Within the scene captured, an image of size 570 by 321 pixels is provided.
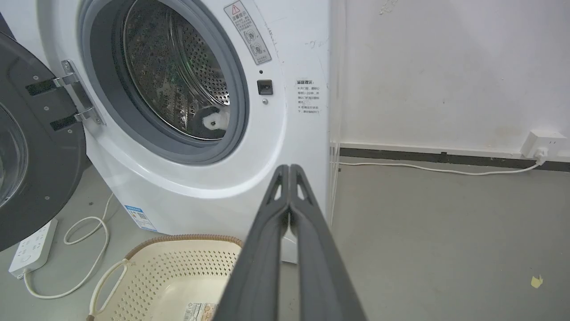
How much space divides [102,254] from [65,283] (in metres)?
0.11

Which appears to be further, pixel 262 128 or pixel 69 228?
pixel 69 228

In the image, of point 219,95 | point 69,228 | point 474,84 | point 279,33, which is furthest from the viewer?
point 69,228

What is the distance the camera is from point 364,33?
2.276 feet

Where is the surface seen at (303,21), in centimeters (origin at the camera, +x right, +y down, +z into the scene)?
(2.3, -15.6, 24.7)

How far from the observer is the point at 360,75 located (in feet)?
2.51

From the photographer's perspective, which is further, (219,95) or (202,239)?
(219,95)

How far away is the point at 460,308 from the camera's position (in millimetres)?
460

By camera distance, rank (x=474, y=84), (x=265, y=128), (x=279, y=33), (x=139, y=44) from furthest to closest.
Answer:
1. (x=474, y=84)
2. (x=139, y=44)
3. (x=265, y=128)
4. (x=279, y=33)

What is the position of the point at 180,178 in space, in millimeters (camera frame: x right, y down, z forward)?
(-244, 50, 514)

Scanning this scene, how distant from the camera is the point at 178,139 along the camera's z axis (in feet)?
1.75

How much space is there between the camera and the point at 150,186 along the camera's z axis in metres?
0.54

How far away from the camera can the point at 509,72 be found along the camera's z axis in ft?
2.07

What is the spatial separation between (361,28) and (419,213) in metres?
0.61

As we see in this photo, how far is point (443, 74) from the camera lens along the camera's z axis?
0.69 m

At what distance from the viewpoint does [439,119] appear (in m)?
0.76

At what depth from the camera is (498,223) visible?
609mm

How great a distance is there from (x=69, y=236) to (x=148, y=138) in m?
0.63

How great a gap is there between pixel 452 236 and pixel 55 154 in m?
0.99

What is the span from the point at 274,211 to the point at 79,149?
1.888 feet

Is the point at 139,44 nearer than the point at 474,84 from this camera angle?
Yes

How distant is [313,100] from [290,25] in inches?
3.71

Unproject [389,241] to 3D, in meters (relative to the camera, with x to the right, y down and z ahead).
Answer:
(0.304, 0.240, 0.614)
